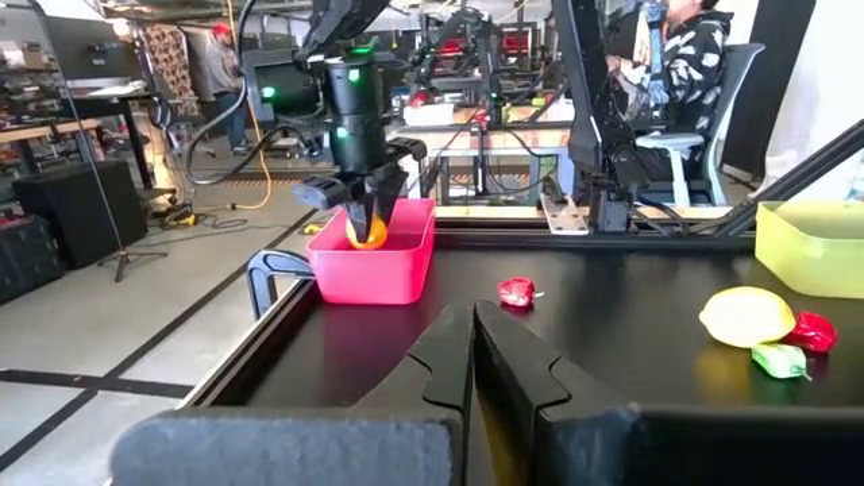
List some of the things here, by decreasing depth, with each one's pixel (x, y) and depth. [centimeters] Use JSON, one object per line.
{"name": "black computer monitor", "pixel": [84, 49], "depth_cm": 314.7}
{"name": "black tripod stand", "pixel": [124, 257], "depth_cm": 279.4}
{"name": "black speaker box", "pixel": [69, 197], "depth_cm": 264.3}
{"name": "red pepper", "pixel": [519, 292], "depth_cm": 45.9}
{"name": "pink plastic bin", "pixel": [396, 273], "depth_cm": 45.9}
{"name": "yellow-green plastic bin", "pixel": [816, 249], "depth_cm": 43.2}
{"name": "yellow lemon", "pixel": [745, 316], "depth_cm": 36.9}
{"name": "red pepper", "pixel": [813, 332], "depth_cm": 36.6}
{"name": "green pepper", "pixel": [780, 361], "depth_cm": 34.0}

